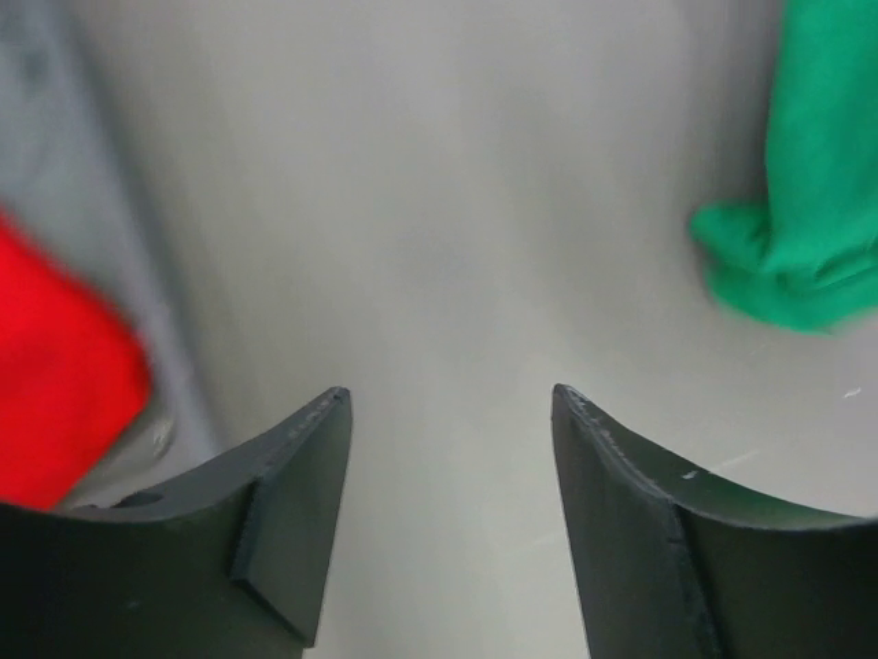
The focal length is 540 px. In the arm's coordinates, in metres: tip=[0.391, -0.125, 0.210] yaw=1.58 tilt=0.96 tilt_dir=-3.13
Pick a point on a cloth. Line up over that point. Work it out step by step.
Cloth: pixel (793, 264)
Where the gripper would land: (456, 386)
Error right in the picture ≈ 0.194 m
Error up in the picture ≈ 0.069 m
Picture right, in the arm's axes = (cos(yaw), sin(yaw)) = (cos(1.58), sin(1.58)) = (-0.009, 1.000)
Picture up, in the arm's axes = (-sin(yaw), cos(yaw)) = (-1.000, -0.009)
Move = error right × picture right + error up × picture up = 0.194 × (-0.009, 1.000) + 0.069 × (-1.000, -0.009) = (-0.071, 0.193) m
Target = tip + move = (0.391, -0.125) + (-0.071, 0.193) = (0.320, 0.068) m
Distance to move = √((-0.071)² + 0.193²) = 0.206 m
Already lined up (within 0.02 m)? 0.206 ≥ 0.02, so no
